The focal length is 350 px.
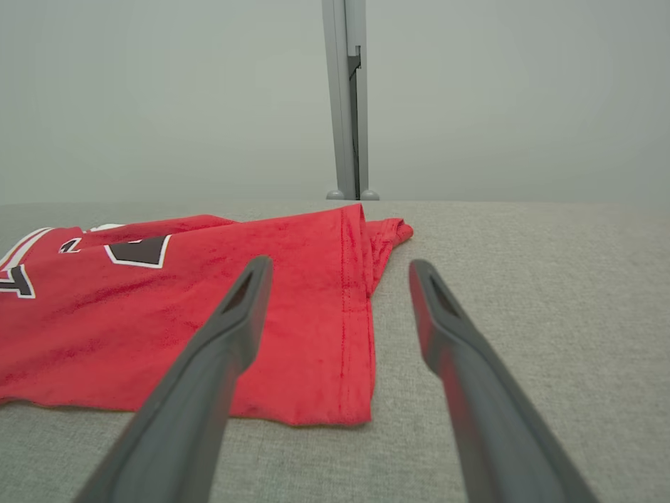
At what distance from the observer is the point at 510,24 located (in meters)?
0.501

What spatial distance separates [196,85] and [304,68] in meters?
0.210

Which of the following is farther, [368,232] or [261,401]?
[368,232]

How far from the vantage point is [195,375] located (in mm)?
68

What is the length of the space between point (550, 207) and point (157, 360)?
39.4cm

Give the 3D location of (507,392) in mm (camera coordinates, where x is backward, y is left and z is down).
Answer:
(-66, -33, 27)

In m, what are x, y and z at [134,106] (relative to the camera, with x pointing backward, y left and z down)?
(-0.695, 0.400, -0.289)

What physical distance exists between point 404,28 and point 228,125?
1.182 ft

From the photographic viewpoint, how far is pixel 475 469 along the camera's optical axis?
0.201ft

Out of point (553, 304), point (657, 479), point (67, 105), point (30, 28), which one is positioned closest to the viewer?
point (657, 479)

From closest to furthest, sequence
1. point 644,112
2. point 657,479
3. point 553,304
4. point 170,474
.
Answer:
point 170,474 < point 657,479 < point 553,304 < point 644,112

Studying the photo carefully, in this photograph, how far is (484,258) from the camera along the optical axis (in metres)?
0.288

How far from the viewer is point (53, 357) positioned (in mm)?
214

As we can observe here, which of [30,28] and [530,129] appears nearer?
[530,129]

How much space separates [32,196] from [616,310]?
3.914ft

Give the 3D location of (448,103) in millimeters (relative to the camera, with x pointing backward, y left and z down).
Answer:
(-582, -192, -251)

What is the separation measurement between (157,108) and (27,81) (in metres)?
0.297

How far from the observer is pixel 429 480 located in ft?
0.516

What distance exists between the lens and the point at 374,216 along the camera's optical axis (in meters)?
0.374

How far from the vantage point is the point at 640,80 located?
1.652 ft

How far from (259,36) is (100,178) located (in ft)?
1.697

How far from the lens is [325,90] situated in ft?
1.997

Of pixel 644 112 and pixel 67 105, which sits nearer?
pixel 644 112
